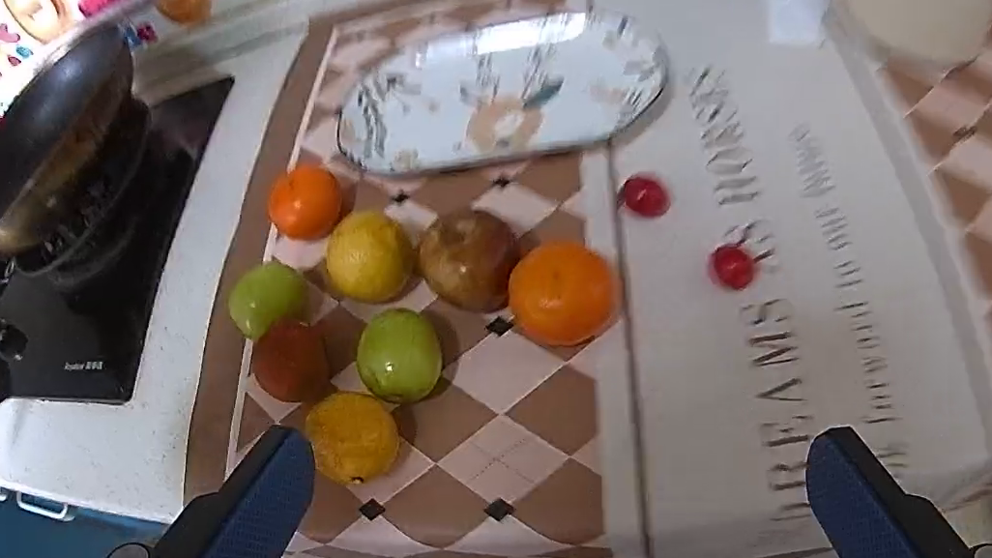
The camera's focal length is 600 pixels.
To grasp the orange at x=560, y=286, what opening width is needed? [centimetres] around 6.3 centimetres
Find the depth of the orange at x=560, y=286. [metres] around 0.349 metres
